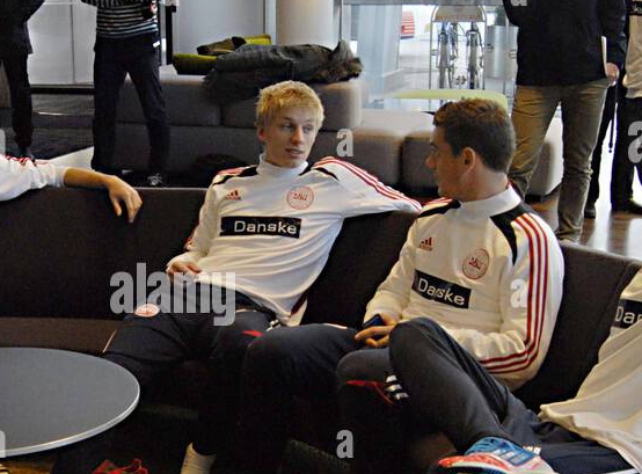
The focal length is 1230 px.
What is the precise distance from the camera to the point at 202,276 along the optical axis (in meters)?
3.46

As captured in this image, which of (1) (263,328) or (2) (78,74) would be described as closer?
(1) (263,328)

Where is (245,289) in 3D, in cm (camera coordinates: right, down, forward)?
(-21, 15, 343)

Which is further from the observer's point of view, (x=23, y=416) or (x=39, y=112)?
(x=39, y=112)

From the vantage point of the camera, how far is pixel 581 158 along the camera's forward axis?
5576 millimetres

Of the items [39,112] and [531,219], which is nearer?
[531,219]

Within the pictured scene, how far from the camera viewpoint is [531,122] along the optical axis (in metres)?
5.51

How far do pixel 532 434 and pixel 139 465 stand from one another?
1.26m

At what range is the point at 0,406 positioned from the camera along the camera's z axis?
2.72 m

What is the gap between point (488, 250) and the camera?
9.92 ft

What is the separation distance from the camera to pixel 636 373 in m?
2.46

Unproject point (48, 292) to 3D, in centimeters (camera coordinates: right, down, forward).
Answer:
(-88, 18, 390)

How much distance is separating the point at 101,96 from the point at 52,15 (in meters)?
4.84

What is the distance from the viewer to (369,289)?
3523 mm

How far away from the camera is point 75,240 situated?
3898mm

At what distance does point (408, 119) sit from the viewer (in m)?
7.68

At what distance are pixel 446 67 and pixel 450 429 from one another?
29.4ft

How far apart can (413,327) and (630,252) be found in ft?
11.0

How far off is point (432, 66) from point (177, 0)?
7.92 ft

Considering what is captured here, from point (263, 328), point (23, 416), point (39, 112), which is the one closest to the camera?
point (23, 416)

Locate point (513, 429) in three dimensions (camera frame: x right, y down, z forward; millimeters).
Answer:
(394, 397, 2562)

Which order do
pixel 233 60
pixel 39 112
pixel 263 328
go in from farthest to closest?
1. pixel 39 112
2. pixel 233 60
3. pixel 263 328

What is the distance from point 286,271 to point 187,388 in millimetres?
434
